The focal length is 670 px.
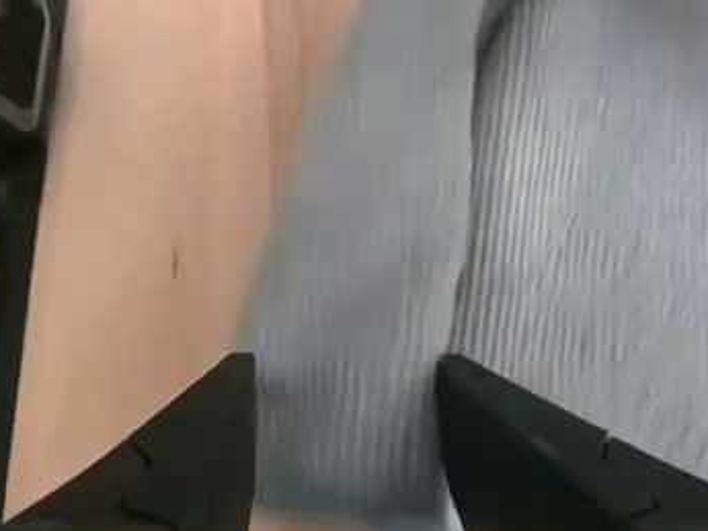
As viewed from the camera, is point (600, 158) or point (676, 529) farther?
point (600, 158)

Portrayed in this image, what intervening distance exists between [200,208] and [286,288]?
66mm

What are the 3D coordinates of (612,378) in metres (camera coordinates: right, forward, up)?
(0.056, 0.148, -0.025)

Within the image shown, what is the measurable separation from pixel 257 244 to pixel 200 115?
0.046 meters

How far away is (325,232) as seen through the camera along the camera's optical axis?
0.129 metres

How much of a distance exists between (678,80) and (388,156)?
0.083 meters

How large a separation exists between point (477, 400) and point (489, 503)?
1.3 centimetres

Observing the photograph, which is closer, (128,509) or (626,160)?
(128,509)

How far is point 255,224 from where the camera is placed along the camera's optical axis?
0.176m

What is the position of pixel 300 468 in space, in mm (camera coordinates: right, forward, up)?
(-9, 107, -33)

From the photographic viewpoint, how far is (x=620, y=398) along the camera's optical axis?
14.6cm

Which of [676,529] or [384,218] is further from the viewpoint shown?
[384,218]

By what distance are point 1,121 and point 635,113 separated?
170mm

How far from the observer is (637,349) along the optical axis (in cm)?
15.0

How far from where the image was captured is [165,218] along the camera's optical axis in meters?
0.182

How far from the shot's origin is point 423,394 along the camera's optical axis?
10.9 centimetres

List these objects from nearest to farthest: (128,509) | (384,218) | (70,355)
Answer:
(128,509)
(384,218)
(70,355)

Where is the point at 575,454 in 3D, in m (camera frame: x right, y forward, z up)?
(0.024, 0.073, -0.020)

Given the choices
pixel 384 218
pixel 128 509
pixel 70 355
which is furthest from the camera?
pixel 70 355

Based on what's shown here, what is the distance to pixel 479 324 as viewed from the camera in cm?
15.1

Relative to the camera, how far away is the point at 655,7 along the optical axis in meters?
0.176

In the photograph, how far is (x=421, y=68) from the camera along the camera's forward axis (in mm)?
146

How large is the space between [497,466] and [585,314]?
0.078 meters
